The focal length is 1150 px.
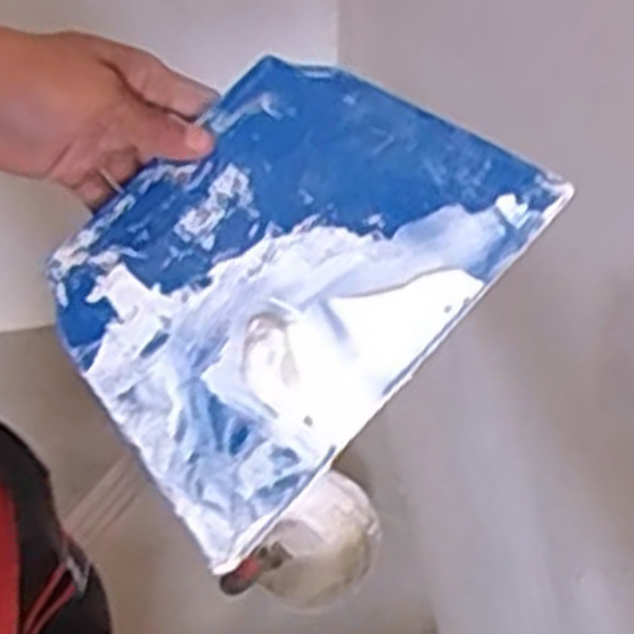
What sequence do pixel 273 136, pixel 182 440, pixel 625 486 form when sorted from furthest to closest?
pixel 625 486, pixel 273 136, pixel 182 440

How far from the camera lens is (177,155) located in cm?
50.6

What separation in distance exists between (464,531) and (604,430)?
418mm

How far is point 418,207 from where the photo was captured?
1.654ft

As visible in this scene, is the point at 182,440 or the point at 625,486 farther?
the point at 625,486

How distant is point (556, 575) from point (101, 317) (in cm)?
52.6

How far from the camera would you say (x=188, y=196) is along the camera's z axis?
19.91 inches

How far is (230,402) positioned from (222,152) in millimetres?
116

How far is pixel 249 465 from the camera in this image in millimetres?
463

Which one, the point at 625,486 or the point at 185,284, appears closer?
the point at 185,284

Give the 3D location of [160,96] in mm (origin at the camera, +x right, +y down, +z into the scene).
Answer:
(-70, -98, 510)

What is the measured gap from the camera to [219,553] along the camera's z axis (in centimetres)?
45.0

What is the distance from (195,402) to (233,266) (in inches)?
2.44

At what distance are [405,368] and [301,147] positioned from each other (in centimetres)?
11.2

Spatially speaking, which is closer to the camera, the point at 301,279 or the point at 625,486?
the point at 301,279

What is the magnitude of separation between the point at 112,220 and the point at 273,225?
0.231ft

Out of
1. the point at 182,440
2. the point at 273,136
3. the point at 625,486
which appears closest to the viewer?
the point at 182,440

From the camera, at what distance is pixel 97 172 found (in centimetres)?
52.4

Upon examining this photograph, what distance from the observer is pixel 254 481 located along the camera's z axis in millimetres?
461

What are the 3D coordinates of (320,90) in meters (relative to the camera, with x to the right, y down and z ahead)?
(0.002, -0.103, 0.523)

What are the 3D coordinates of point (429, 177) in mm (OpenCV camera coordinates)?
(49, -61, 509)

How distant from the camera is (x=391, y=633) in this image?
1501 mm

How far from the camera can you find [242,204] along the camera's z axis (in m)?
0.505
